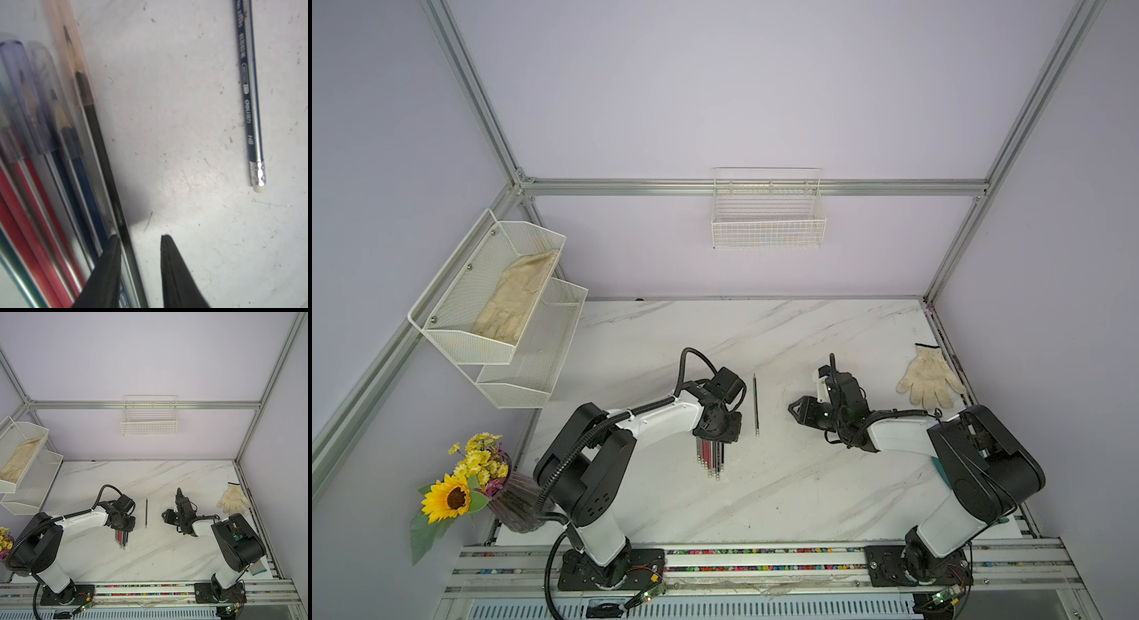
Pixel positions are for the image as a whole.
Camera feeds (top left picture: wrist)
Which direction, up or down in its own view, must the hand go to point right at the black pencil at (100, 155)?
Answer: Up.
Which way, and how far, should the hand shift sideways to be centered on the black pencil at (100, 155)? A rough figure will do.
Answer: 23 millimetres left.
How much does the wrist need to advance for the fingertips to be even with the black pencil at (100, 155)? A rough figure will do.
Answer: About 23 millimetres.
